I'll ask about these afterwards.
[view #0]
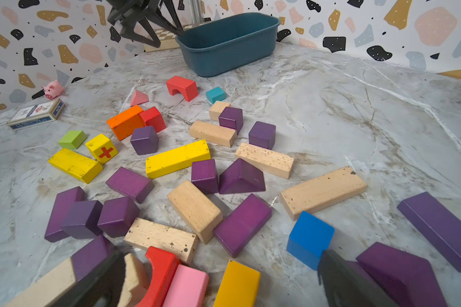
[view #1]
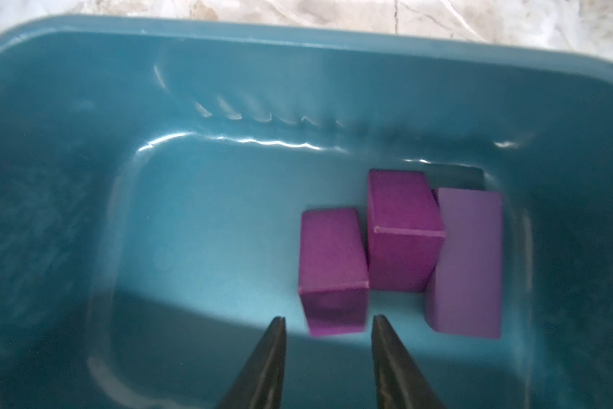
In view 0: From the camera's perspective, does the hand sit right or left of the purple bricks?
right
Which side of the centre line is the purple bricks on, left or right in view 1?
right
